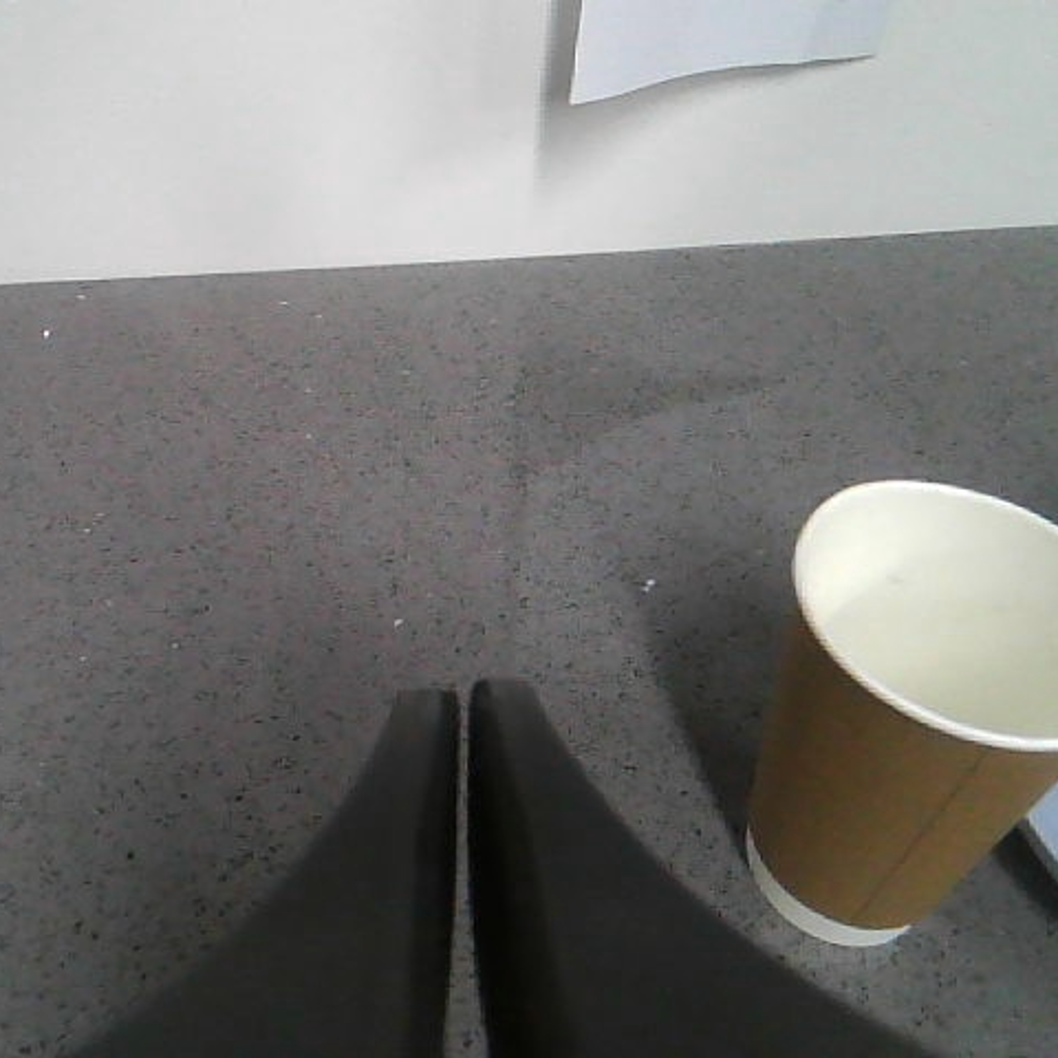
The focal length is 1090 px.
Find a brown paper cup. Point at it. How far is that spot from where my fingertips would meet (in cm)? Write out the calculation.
Where the fingertips would meet: pixel (462, 754), depth ≈ 12.0 cm
Brown paper cup: pixel (968, 649), depth ≈ 33.1 cm
Ahead = object depth - fingertip depth = 33.1 - 12.0 = 21.1 cm
Right of the fingertips ≈ 15.2 cm
Down from the fingertips ≈ 2.0 cm
Total distance = √(ahead² + right² + down²) = √(21.1² + 15.2² + 2.0²) = 26.1 cm
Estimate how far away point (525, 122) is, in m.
0.598
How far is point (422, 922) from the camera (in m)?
0.074
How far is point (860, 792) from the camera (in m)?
0.290
